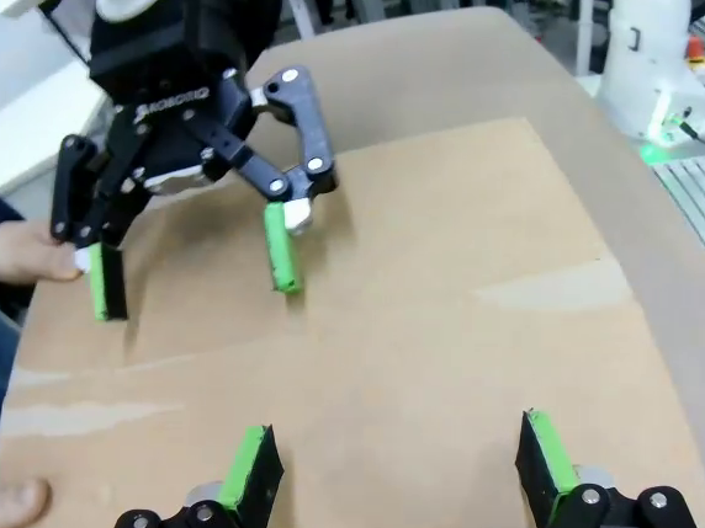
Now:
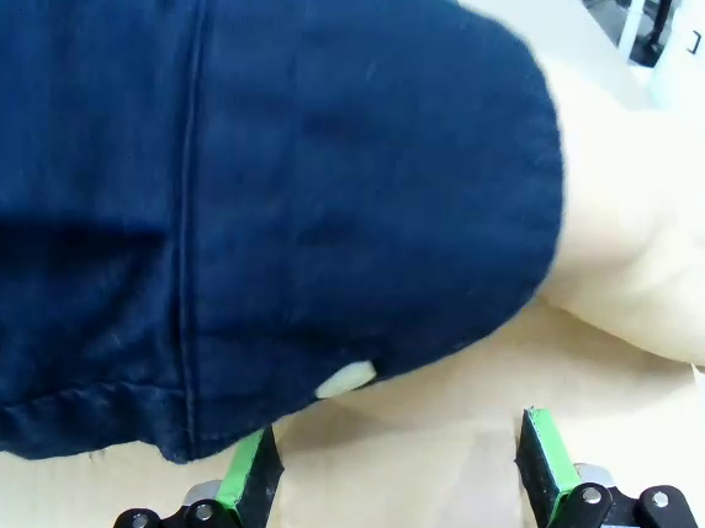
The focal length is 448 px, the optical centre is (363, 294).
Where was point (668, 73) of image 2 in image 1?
[616, 75]
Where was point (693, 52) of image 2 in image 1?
[635, 49]
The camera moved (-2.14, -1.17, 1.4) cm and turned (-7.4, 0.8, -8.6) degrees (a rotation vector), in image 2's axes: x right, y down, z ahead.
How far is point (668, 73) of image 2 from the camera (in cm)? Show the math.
In image 1: (616, 75)
Lens distortion: too large to triangulate
Depth by eye ≈ 45.5 cm
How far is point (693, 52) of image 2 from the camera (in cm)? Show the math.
In image 1: (635, 49)
Lens distortion: too large to triangulate
Depth by eye ≈ 39.1 cm
